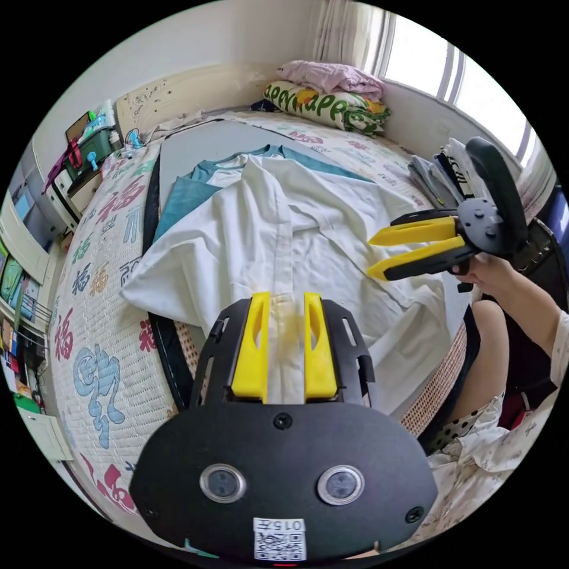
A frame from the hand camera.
nearer to lens (the spot at pixel (302, 144) / the spot at pixel (374, 226)): The spot at pixel (374, 226).
relative depth the spot at pixel (407, 193) wrt the spot at pixel (166, 382): 25 cm.
the spot at pixel (321, 159) range from camera: 42 cm.
